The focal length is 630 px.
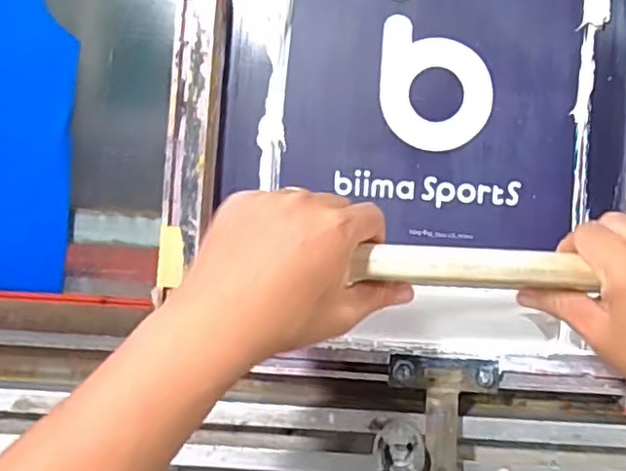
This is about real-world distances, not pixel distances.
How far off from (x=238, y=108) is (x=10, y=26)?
24.4 cm

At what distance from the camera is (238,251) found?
1.160ft

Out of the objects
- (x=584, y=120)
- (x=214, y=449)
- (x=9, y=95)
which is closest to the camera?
(x=584, y=120)

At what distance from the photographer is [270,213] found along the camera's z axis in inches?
14.12

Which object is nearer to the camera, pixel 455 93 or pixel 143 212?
pixel 455 93

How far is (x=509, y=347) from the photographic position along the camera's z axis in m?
0.477

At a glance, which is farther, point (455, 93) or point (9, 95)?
point (9, 95)

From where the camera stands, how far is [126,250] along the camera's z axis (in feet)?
1.854

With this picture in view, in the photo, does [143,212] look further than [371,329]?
Yes

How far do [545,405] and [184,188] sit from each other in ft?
1.106

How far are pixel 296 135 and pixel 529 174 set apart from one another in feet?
0.632

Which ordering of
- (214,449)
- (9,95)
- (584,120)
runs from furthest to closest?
(9,95) → (214,449) → (584,120)

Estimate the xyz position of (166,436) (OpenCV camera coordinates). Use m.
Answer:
(-0.066, 0.093, 0.324)

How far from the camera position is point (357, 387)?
535 mm

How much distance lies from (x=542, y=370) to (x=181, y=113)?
0.345 metres

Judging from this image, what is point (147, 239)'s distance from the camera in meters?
0.553

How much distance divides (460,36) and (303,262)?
255 mm

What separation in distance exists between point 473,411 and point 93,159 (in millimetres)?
369

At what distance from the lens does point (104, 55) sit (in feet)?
1.747

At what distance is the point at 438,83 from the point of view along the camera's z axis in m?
0.492

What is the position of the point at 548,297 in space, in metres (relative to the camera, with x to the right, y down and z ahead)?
(0.151, 0.040, 0.386)

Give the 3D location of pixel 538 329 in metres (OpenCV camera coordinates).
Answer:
(0.177, 0.073, 0.474)

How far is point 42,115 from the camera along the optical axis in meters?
0.660
